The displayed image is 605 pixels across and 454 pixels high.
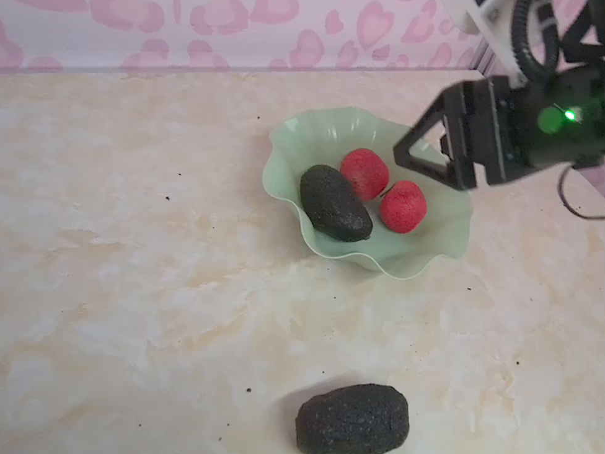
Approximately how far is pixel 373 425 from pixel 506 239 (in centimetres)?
32.9

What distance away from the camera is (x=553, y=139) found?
0.784ft

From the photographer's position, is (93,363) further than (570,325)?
No

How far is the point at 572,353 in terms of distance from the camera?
406mm

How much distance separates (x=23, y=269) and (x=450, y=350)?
36.3 cm

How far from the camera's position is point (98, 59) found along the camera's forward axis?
579mm

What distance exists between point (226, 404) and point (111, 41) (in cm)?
44.2

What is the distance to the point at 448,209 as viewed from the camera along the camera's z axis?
0.455 metres

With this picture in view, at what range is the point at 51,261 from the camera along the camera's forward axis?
38.3 centimetres

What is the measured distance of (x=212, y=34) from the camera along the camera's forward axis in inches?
24.05

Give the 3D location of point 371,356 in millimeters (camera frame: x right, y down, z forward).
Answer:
(64, 110, 370)

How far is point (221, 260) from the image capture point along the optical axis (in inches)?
16.18

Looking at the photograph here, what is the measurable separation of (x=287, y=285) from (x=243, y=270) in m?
0.042

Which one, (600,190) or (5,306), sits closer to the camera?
(5,306)

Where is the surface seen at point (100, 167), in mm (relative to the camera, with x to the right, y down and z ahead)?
(-186, -52, 456)

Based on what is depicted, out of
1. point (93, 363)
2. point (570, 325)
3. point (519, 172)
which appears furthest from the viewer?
point (570, 325)

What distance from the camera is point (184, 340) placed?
355mm

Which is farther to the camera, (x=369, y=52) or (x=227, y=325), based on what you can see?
(x=369, y=52)

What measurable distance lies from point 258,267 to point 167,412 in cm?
13.9

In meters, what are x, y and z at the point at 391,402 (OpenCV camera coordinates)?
(0.067, 0.122, 0.298)

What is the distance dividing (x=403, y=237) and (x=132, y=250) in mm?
266

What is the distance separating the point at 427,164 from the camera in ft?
0.994

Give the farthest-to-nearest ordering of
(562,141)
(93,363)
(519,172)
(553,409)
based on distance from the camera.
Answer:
(553,409), (93,363), (519,172), (562,141)
